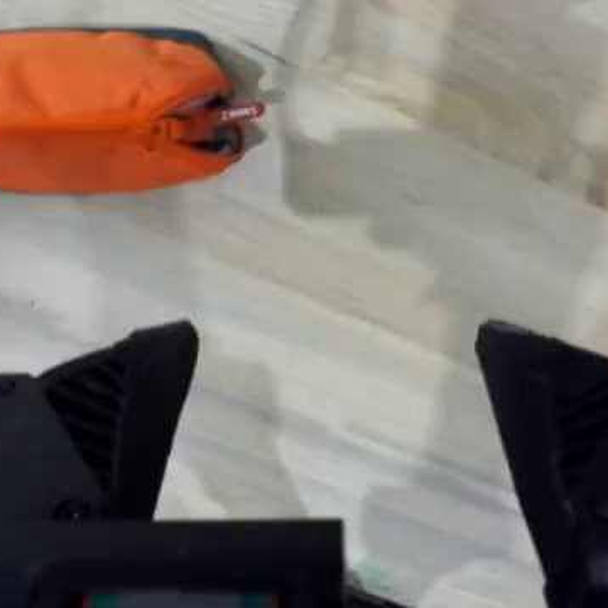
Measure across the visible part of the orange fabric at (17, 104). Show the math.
Physical size ≈ 8.5 cm
Opposite edges: (17, 32), (17, 189)
Size in the image = 189 - 32 = 157 px
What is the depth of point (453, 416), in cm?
45.9
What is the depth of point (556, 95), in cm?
35.6
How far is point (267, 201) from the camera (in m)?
0.398
